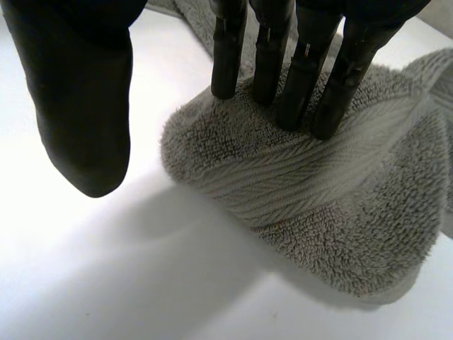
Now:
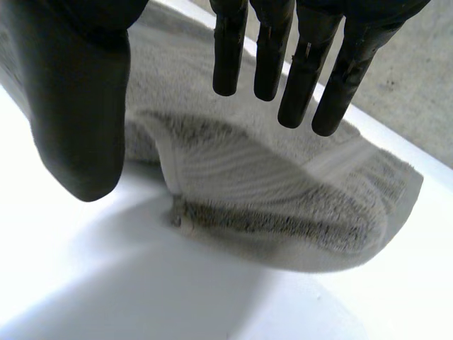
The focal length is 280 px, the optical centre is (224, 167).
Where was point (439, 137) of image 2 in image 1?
out of view
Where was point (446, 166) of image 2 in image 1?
out of view
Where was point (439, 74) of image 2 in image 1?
out of view
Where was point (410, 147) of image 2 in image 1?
out of view
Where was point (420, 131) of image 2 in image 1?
out of view
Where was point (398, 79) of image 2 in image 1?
out of view
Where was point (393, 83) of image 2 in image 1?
out of view
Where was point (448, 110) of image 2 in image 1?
out of view
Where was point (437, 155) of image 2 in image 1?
out of view
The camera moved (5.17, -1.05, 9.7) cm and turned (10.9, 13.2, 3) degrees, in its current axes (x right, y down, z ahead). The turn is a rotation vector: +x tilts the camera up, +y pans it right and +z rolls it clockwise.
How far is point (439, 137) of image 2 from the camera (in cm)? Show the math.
In image 1: out of view, so can't triangulate
Depth by eye ≈ 54.2 cm
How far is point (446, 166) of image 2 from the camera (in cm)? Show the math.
In image 1: out of view, so can't triangulate
Depth by eye ≈ 54.4 cm
